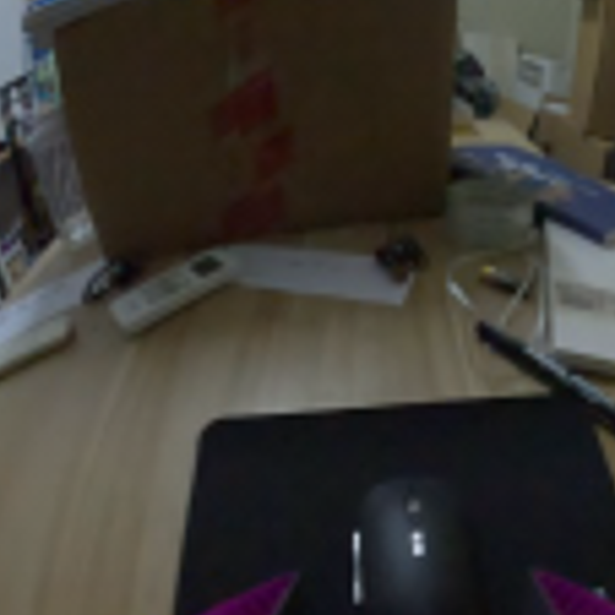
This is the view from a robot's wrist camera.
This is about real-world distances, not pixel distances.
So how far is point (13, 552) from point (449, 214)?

50.0 cm

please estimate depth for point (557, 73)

267.5 cm

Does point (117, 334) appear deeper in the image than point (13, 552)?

Yes

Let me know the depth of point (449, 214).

48.5 cm

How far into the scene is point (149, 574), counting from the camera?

23.1 cm

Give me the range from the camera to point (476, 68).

100.0 cm

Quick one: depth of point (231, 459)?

28.1 cm

